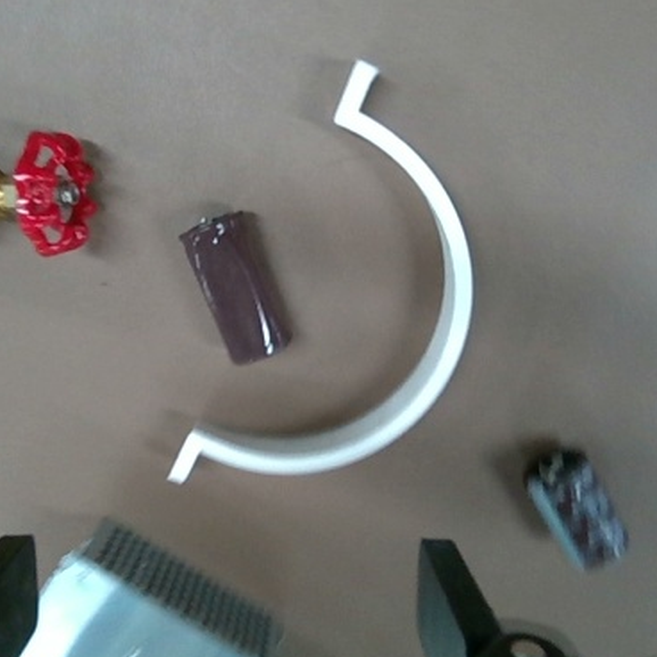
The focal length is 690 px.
**If this photo were placed immediately to the right of another photo, would the red valve wheel at x=52, y=175 be closer to the join than to this photo's outer edge?**
yes

**In a left-right flipped copy of this picture, which side would the smaller dark capacitor at x=563, y=484 be on relative to the white curved strip at x=332, y=449, right or left?**
left

**Rotate this picture by 180°. Which side is the red valve wheel at x=52, y=175 on relative to the white curved strip at x=332, y=449, right or left?**
right

**Suppose a haze effect is added that grows stronger toward the top of the picture; which of the red valve wheel at x=52, y=175 or the smaller dark capacitor at x=563, y=484 looks hazier?**
the red valve wheel

**Within the frame, could more equal-width items be lined up side by side to the left of the smaller dark capacitor at x=563, y=484 than to its right?**
yes

